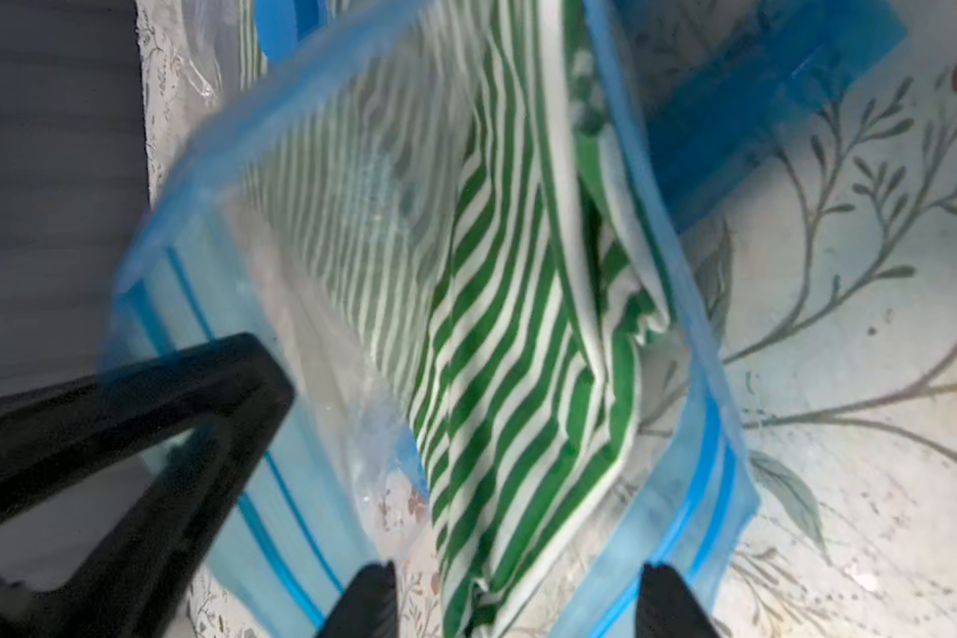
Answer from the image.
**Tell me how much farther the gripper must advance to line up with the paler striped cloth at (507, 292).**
8.5 cm

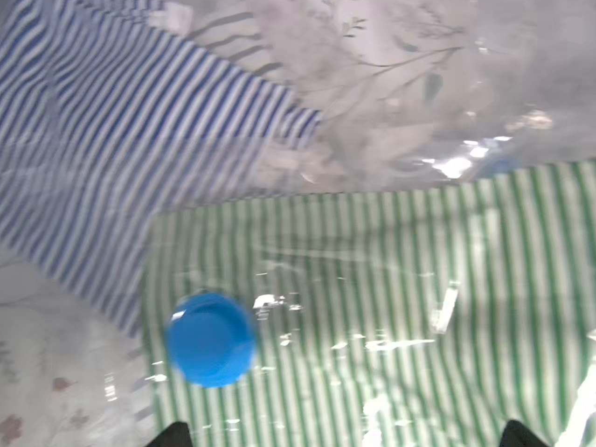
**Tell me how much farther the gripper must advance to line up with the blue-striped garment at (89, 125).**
20.5 cm

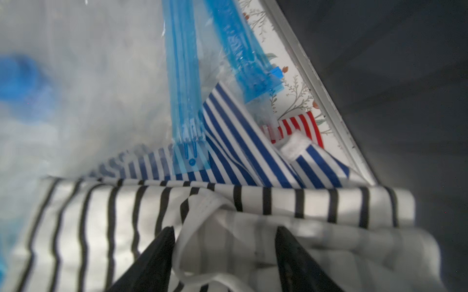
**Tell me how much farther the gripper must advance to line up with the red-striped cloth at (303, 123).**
10.6 cm

